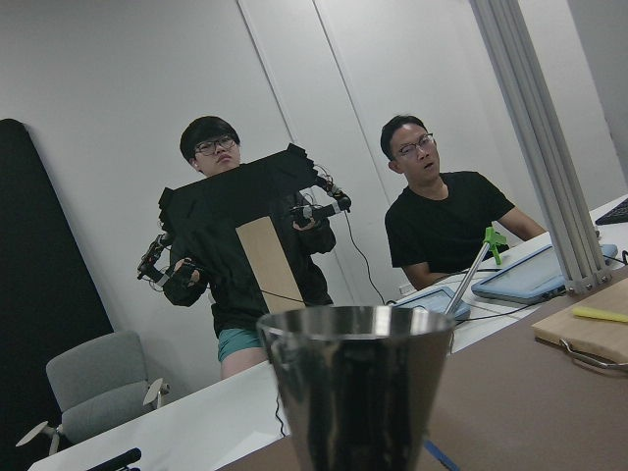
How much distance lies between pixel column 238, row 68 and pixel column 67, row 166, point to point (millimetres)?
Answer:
around 1034 mm
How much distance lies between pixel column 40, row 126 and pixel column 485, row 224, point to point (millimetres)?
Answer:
around 2135 mm
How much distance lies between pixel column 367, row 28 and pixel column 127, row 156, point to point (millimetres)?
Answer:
around 1572 mm
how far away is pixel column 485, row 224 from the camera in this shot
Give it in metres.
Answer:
around 1.742 m
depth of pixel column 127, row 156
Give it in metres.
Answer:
around 2.362 m
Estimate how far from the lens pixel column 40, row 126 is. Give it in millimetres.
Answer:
around 2256 mm
